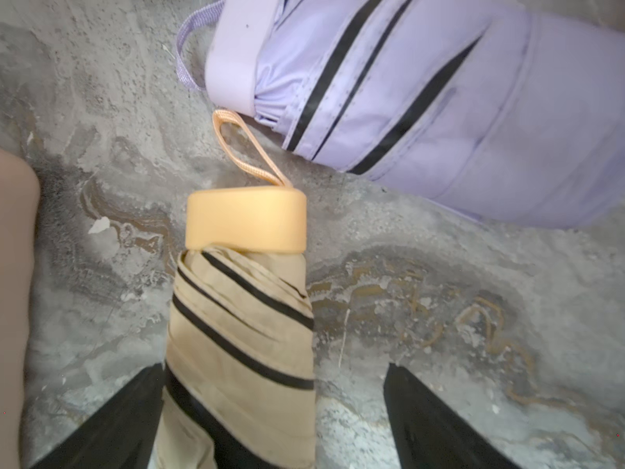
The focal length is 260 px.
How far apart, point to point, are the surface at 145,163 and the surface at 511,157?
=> 156 mm
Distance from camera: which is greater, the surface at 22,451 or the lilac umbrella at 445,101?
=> The surface at 22,451
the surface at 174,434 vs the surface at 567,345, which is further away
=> The surface at 567,345
